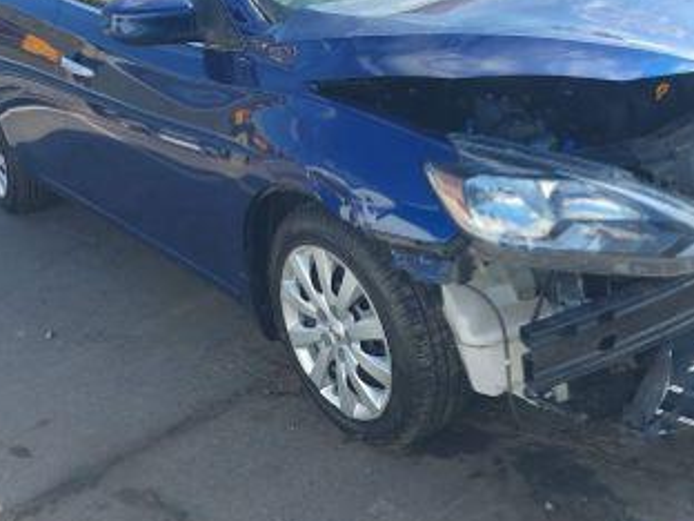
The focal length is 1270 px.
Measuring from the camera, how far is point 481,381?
11.4 feet

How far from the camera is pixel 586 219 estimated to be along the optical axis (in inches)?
130

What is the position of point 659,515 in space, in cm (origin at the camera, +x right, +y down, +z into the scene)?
(85, 69, 351)

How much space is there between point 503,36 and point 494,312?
76cm

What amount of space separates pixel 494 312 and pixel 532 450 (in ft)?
2.17

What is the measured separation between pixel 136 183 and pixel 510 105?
1.76 meters

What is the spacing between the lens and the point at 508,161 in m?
3.42

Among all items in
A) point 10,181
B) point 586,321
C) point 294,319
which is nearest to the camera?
point 586,321

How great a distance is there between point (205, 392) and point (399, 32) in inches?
60.6

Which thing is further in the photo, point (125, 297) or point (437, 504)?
point (125, 297)

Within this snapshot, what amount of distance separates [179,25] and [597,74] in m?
1.47

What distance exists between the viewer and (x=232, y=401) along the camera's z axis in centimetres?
440

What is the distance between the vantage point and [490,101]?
3.64m

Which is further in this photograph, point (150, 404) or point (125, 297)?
point (125, 297)

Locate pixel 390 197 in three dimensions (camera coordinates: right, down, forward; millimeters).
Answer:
(118, -173, 3464)

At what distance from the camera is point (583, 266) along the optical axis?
10.6 feet

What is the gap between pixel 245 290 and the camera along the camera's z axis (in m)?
4.32

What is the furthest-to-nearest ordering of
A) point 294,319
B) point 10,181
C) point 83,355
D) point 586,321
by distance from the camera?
point 10,181
point 83,355
point 294,319
point 586,321

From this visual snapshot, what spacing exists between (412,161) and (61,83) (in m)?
2.22

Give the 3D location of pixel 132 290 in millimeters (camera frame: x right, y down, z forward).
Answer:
(-912, 127, 5405)

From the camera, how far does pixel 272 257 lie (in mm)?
4090

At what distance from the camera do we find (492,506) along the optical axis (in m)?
3.64

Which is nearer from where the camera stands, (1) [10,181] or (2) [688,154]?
(2) [688,154]
